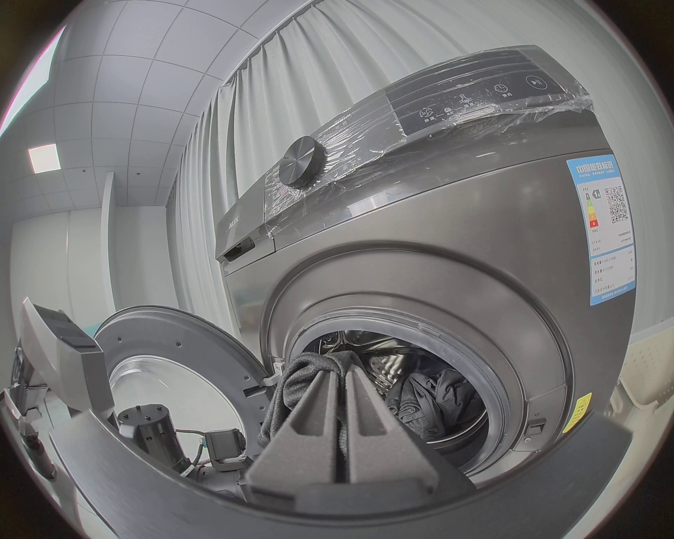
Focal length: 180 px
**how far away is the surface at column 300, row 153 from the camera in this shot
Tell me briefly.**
Estimated at 17.4 cm.

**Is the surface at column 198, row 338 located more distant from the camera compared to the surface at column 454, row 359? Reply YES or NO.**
YES

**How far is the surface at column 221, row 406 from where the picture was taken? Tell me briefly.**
Somewhere near 23.9 cm.

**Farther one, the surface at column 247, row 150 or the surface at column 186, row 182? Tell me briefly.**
The surface at column 186, row 182 is deeper.

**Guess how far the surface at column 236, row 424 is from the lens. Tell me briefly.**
Looks like 24.1 cm.

